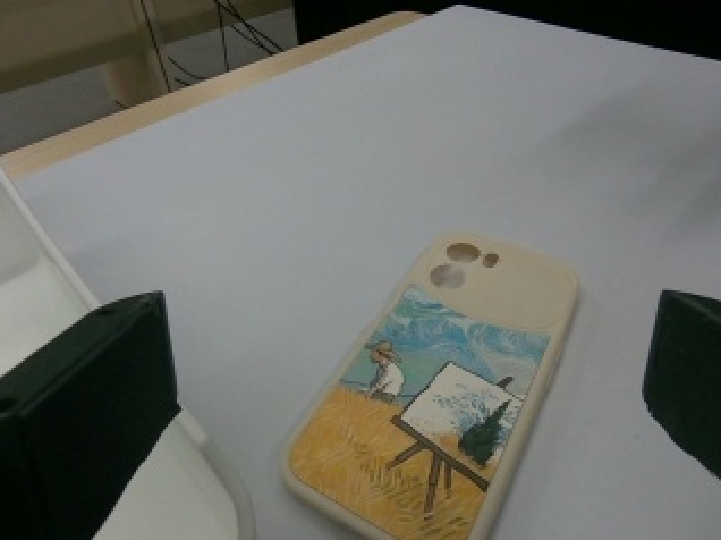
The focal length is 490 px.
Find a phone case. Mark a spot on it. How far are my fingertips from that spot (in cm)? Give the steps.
Where the fingertips would meet: at (410, 305), depth ≈ 11.4 cm
Phone case: at (404, 450), depth ≈ 19.4 cm
Ahead = object depth - fingertip depth = 19.4 - 11.4 = 8.0 cm
Right of the fingertips ≈ 0.4 cm
Down from the fingertips ≈ 6.3 cm
Total distance = √(ahead² + right² + down²) = √(8.0² + 0.4² + 6.3²) = 10.2 cm
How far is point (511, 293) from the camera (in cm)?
26.8
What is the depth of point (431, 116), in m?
0.426
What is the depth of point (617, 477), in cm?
19.3
